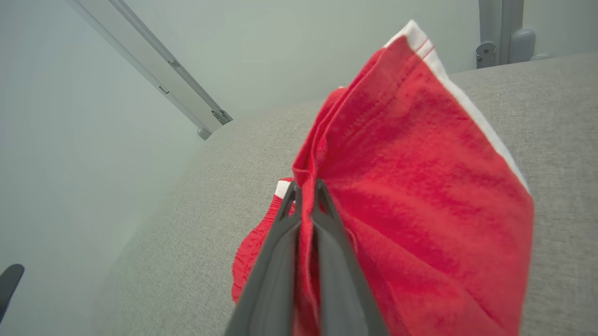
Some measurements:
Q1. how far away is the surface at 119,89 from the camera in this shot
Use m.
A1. 0.731 m

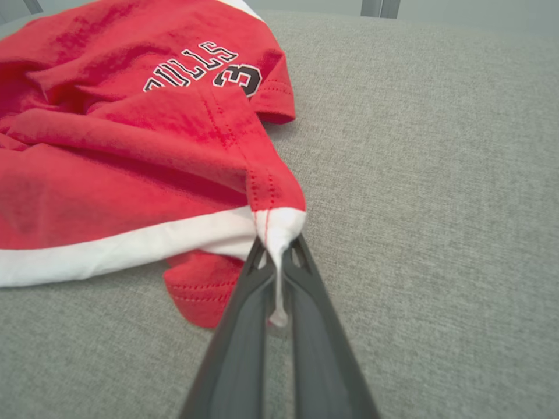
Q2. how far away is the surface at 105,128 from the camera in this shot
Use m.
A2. 0.130 m

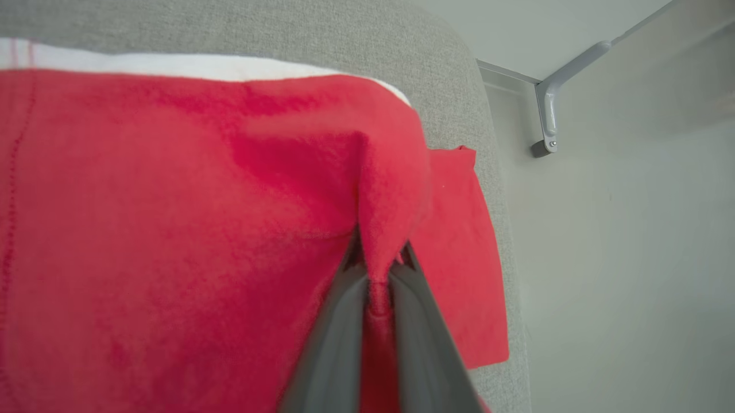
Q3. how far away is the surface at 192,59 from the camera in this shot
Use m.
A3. 0.156 m

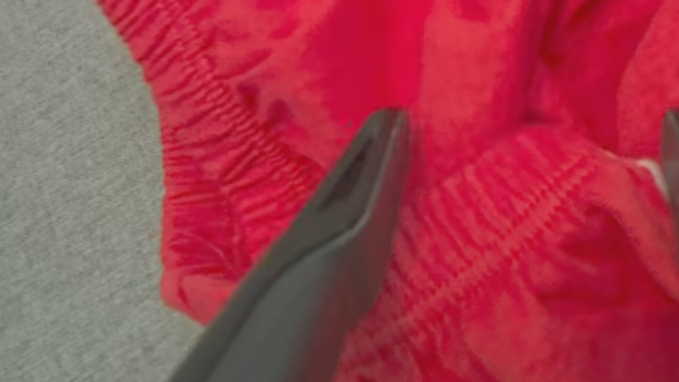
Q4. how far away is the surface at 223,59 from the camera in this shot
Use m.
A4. 0.141 m

